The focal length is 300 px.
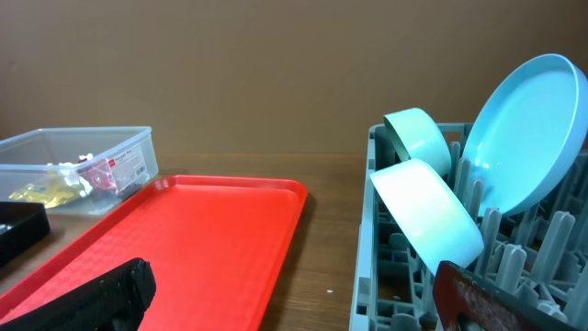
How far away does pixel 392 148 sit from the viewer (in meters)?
0.434

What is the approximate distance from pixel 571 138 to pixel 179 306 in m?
0.404

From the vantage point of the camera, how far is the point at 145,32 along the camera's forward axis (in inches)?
23.99

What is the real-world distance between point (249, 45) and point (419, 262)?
0.476 meters

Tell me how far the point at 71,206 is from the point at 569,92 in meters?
0.686

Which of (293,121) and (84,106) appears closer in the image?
(293,121)

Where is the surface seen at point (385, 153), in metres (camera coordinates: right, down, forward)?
(0.140, -0.017, 0.442)

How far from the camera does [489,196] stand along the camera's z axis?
0.360 meters

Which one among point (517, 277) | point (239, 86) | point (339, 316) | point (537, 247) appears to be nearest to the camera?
point (517, 277)

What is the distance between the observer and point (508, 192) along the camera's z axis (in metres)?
0.330

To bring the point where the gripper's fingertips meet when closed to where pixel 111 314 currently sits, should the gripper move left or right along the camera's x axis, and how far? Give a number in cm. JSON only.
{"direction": "left", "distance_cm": 4.6}

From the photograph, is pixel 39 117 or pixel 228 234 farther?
pixel 39 117

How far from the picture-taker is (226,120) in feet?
2.150

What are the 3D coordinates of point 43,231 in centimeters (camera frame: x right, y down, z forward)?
(-37.9, 10.2, 45.1)

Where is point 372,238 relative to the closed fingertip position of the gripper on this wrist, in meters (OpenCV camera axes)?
(0.065, 0.023, 0.140)

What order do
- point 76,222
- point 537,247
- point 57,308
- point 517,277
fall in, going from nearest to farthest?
1. point 57,308
2. point 517,277
3. point 537,247
4. point 76,222

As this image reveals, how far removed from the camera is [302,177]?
544 millimetres

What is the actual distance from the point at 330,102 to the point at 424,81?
0.174 metres

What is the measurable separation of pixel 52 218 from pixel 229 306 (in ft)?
1.304

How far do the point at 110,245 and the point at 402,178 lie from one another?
400 millimetres

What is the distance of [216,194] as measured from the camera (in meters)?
0.518

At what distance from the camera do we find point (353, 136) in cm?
60.7

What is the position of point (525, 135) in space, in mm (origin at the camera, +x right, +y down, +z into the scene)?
(271, -34, 342)

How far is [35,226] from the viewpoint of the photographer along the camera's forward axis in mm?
438

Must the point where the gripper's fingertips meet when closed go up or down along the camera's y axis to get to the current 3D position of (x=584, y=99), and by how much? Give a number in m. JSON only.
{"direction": "up", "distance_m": 0.092}

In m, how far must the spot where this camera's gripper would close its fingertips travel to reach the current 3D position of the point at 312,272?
0.261

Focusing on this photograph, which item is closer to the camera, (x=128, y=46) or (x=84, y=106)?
(x=128, y=46)
